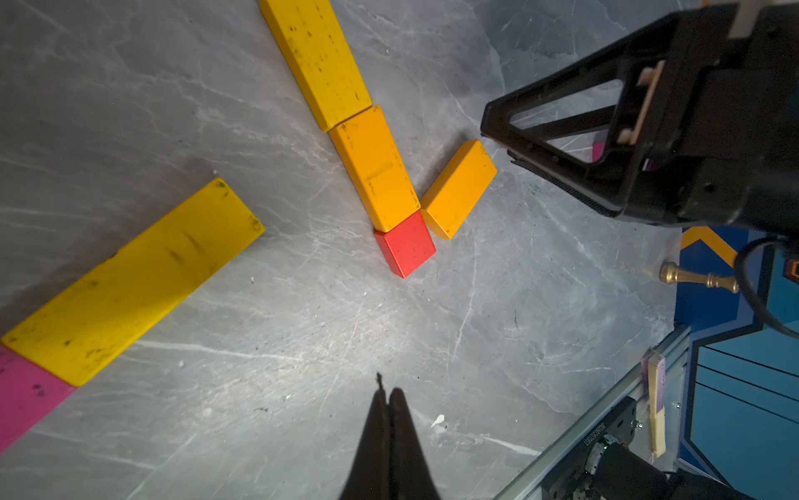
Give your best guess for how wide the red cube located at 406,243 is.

Approx. 3.2 centimeters.

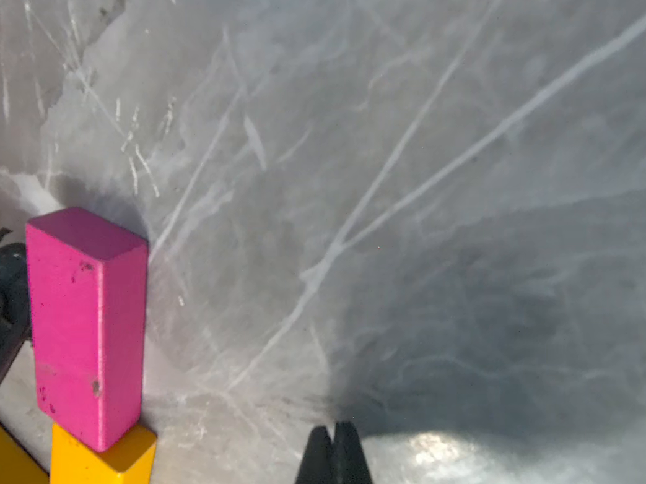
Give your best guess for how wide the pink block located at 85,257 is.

Approx. 3.1 centimeters.

